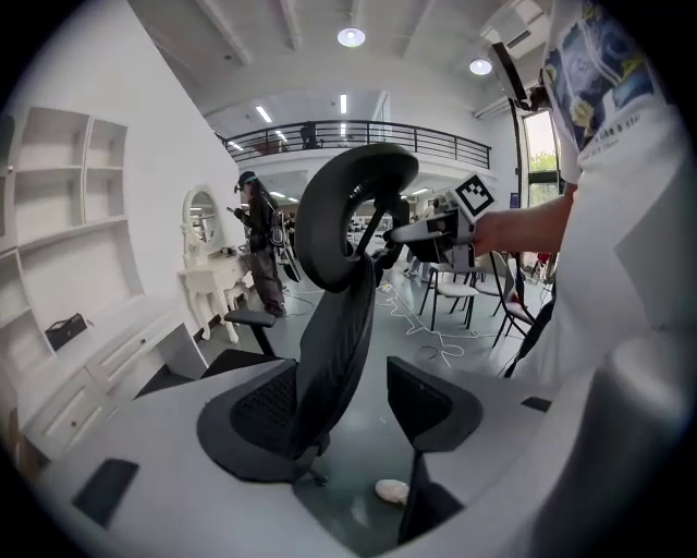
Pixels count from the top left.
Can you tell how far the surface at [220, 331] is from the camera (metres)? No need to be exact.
around 1.49 m
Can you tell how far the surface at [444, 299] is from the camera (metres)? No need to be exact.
around 2.10 m
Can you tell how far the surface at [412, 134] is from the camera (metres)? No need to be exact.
around 3.41 m
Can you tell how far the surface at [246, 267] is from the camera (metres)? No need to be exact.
around 1.65 m
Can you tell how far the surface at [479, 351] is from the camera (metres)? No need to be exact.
around 1.16 m
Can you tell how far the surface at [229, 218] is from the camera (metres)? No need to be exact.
around 1.85 m
